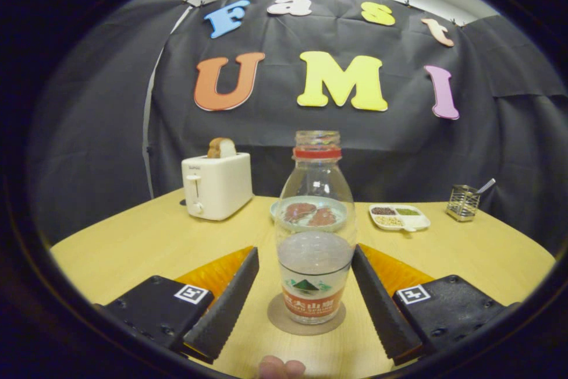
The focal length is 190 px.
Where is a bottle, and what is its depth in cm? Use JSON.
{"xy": [314, 218], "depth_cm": 10.8}
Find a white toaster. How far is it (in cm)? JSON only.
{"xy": [219, 191], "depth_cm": 41.4}
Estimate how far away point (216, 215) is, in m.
0.410
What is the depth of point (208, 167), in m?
0.393
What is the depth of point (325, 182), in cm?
11.3
